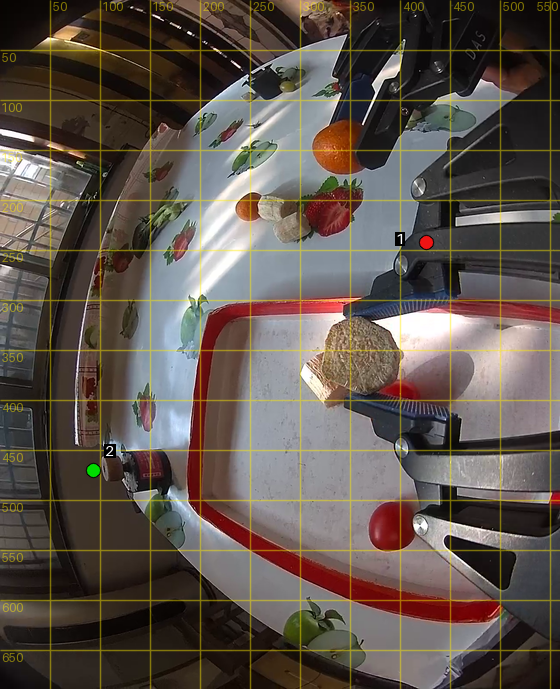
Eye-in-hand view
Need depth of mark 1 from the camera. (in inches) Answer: 2.5 inches.
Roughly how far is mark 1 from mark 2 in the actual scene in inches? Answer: 63.0 inches.
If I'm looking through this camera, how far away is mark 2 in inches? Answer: 42.1 inches.
